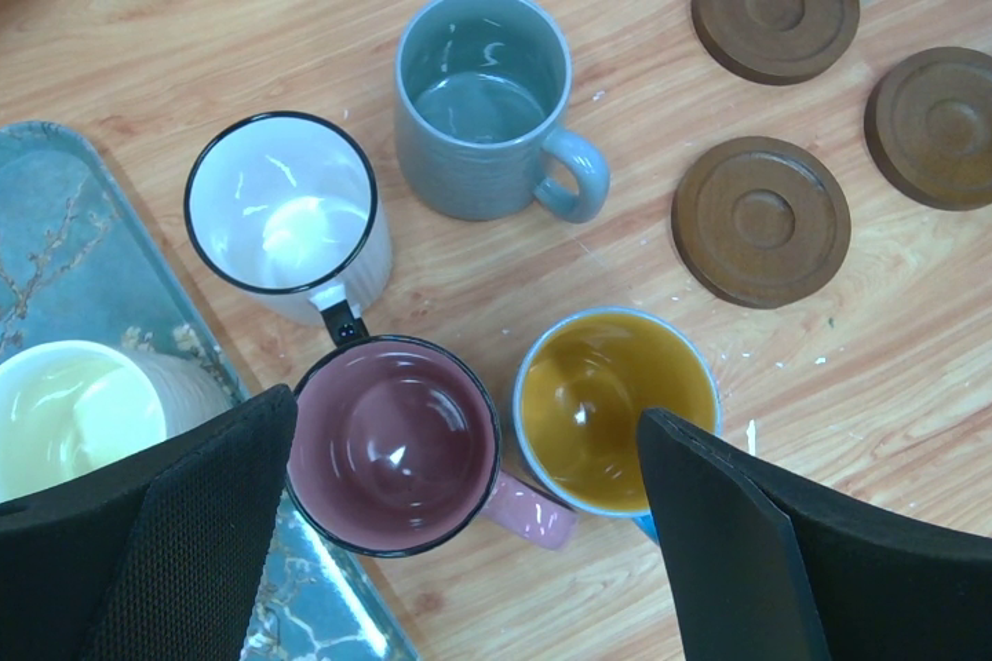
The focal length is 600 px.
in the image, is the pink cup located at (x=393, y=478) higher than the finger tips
No.
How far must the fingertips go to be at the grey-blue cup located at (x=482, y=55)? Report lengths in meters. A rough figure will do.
That's about 0.28 m.
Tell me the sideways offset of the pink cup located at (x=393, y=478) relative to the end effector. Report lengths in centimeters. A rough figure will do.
Should be 4 cm left.
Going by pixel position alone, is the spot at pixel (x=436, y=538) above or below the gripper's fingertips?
In the picture, the spot at pixel (x=436, y=538) is below the gripper's fingertips.
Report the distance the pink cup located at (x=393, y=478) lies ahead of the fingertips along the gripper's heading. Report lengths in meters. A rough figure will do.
That'd be 0.07 m.
